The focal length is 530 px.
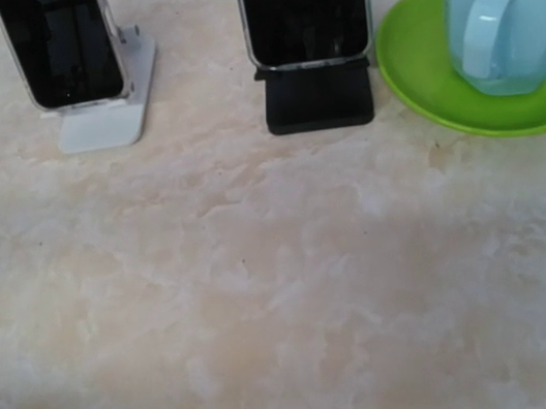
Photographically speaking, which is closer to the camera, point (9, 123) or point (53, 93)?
point (53, 93)

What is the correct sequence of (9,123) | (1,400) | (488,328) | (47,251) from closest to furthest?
(488,328) → (1,400) → (47,251) → (9,123)

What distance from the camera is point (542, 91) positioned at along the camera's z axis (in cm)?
31.6

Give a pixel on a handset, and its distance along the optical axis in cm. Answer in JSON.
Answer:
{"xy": [302, 6], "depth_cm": 29.1}

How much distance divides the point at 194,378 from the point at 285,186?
126mm

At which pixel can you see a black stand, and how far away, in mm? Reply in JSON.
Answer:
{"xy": [317, 95], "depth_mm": 345}

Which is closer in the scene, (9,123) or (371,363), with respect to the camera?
(371,363)

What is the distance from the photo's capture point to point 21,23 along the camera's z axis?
1.017 feet

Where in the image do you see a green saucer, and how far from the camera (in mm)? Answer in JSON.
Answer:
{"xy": [431, 95], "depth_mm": 331}

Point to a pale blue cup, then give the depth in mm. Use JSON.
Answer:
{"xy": [514, 27], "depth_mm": 250}

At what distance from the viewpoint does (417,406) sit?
0.797ft

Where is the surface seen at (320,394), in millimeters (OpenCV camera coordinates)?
(24, 95, 255)

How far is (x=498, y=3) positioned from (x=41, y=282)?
12.01 inches

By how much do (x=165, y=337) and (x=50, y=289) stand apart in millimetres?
89

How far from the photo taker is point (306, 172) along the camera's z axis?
32.4cm

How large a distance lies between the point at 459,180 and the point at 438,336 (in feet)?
0.314

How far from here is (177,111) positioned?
373 mm

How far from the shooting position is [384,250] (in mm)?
289

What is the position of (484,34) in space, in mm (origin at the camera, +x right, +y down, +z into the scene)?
(98, -79, 229)

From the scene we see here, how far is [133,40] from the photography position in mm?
406

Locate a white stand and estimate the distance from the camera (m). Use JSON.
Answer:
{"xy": [105, 108], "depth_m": 0.376}

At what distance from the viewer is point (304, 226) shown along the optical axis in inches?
12.03
